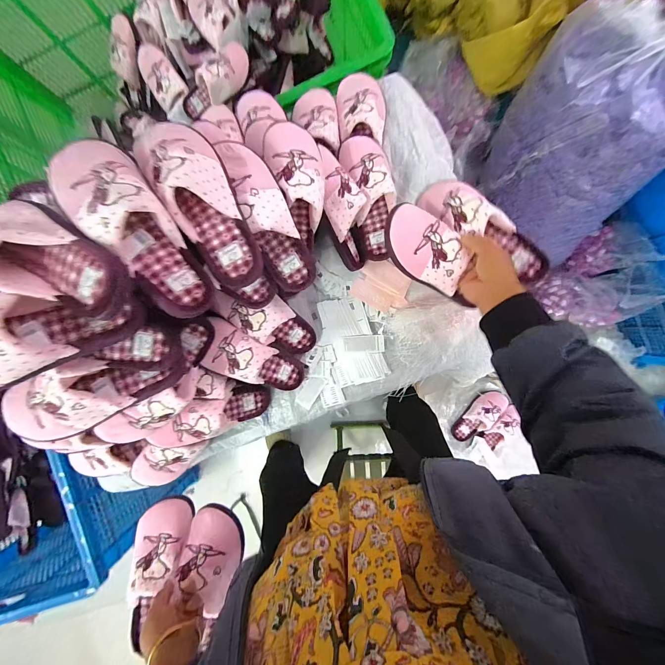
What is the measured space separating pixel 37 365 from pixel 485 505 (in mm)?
470

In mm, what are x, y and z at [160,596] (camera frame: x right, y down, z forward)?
(-262, 403, 463)

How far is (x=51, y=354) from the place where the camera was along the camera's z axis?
35.3 centimetres

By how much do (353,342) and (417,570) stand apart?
1.591 ft

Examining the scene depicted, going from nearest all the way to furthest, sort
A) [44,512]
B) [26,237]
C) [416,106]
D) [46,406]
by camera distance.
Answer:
[26,237] < [46,406] < [416,106] < [44,512]

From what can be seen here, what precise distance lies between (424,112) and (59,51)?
115.1 centimetres

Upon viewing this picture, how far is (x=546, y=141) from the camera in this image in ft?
2.577

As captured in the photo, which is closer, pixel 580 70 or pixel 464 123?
pixel 580 70

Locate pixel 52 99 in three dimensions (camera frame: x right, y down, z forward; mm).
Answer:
(-968, -805, 1050)

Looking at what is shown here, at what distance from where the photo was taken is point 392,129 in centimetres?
65.9

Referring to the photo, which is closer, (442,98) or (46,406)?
(46,406)

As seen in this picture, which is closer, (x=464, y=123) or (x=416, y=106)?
(x=416, y=106)

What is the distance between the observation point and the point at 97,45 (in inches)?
37.83

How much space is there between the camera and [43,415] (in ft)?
1.347

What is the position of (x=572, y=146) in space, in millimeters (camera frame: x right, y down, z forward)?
(588, -457, 746)

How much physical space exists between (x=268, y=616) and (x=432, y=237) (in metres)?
0.489

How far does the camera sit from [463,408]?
1157mm

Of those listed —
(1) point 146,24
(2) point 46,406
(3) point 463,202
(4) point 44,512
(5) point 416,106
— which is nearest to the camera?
(2) point 46,406

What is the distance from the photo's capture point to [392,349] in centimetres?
67.6

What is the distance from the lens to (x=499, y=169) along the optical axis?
928mm

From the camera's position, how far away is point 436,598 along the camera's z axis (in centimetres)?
18.3

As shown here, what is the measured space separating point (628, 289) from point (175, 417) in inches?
51.53

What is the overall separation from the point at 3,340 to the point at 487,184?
1.207 m
